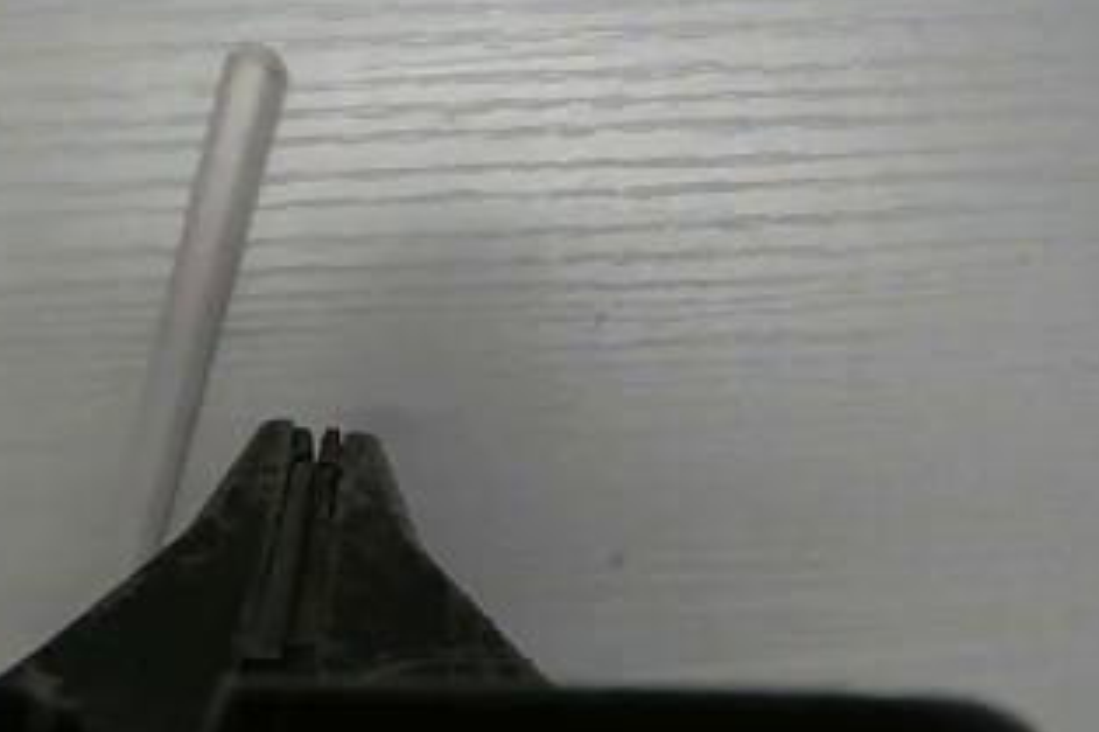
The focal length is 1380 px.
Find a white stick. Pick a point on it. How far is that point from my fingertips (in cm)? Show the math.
Where the fingertips would meet: at (322, 462), depth: about 14.9 cm
White stick: at (253, 75), depth: about 19.1 cm
Forward = object depth - fingertip depth = 19.1 - 14.9 = 4.2 cm
Right of the fingertips: about -1.1 cm
Down from the fingertips: about -4.9 cm
Total distance = sqrt(forward^2 + right^2 + down^2) = sqrt(4.2^2 + (-1.1)^2 + (-4.9)^2) = 6.5 cm
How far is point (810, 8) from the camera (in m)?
0.19
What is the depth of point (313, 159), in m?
0.19
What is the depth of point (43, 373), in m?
0.19
